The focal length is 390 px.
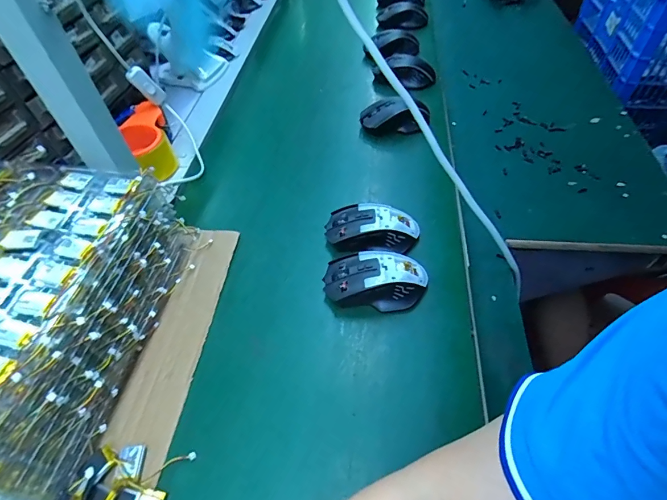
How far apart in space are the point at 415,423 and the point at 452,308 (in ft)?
0.444

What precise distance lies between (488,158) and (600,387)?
46.4cm

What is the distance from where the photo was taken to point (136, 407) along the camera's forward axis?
0.386 meters

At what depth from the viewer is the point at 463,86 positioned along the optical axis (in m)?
0.736

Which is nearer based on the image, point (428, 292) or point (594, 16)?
point (428, 292)

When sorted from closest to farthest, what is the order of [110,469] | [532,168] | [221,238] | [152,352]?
[110,469], [152,352], [221,238], [532,168]

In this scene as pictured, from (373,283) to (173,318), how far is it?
226mm

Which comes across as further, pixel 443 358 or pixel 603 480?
pixel 443 358

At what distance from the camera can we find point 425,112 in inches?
26.51

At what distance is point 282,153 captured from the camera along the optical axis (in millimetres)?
651

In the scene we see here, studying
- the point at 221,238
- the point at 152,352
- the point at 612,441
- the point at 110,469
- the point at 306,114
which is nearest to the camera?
the point at 612,441

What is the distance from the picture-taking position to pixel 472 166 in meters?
0.572

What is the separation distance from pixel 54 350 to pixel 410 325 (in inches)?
12.58

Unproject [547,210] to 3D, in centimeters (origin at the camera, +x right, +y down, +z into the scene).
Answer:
(28.2, -5.2, 51.1)

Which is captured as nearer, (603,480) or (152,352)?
(603,480)

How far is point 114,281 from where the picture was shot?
0.376 m

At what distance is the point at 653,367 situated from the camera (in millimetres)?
168

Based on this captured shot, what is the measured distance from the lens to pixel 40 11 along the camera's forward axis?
371 mm

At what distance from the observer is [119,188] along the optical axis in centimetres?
41.5

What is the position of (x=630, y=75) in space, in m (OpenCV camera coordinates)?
(0.727, -0.426, 0.952)

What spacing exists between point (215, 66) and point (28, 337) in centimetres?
67.5

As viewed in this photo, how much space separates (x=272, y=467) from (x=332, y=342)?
134 mm

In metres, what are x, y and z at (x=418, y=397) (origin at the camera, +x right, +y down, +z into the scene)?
(0.083, 0.145, 0.377)
